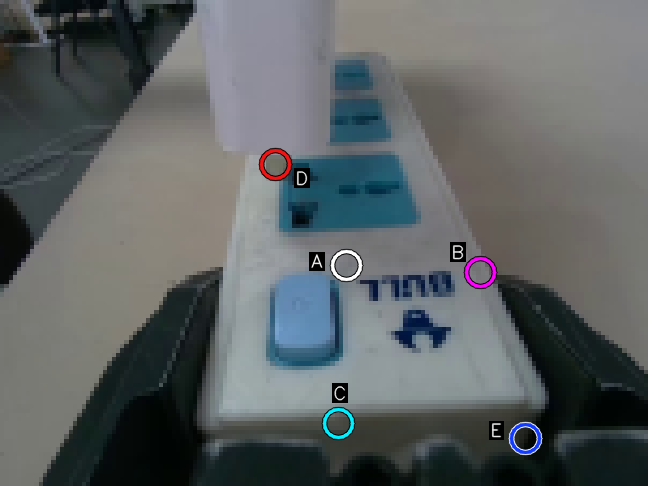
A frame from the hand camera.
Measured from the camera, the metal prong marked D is 104 millimetres away.
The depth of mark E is 65 millimetres.
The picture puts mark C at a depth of 61 millimetres.
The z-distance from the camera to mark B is 76 millimetres.
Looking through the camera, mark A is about 79 millimetres away.
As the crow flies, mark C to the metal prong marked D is 66 millimetres.
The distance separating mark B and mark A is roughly 25 millimetres.
